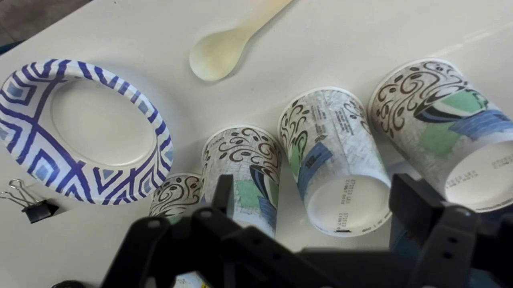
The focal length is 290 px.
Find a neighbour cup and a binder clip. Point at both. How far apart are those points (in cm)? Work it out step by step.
Neighbour cup: at (341, 177), depth ≈ 18.6 cm
Binder clip: at (38, 210), depth ≈ 34.6 cm
Offset in the image plane ≈ 31.6 cm
Depth offset = 34.6 - 18.6 = 16.0 cm
Straight-line distance = √(offset in the image plane² + depth offset²) = √(31.6² + 16.0²) = 35.4 cm
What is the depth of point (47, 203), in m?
0.35
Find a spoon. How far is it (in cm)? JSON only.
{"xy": [216, 51], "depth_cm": 24.6}
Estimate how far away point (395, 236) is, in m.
0.35
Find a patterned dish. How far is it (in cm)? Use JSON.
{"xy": [100, 183], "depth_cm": 31.0}
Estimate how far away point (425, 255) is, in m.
0.08
